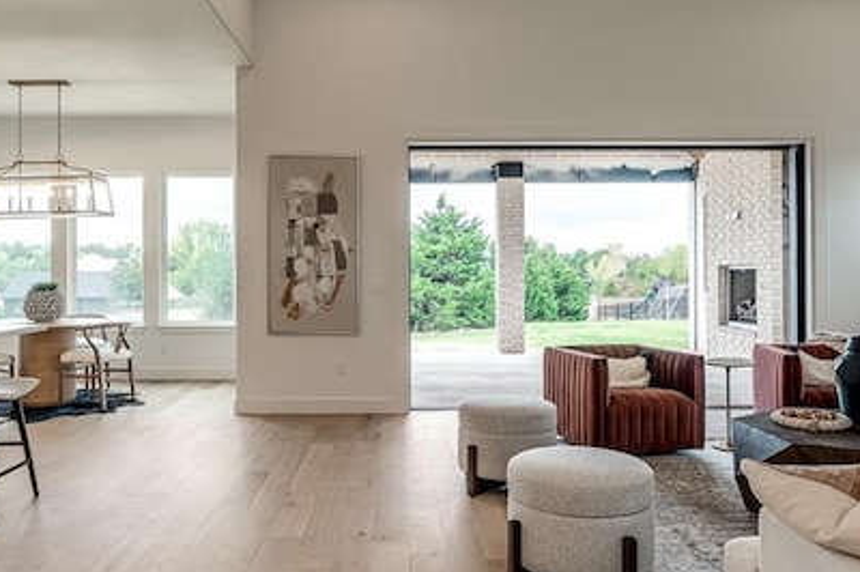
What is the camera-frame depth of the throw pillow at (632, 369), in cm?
512.1
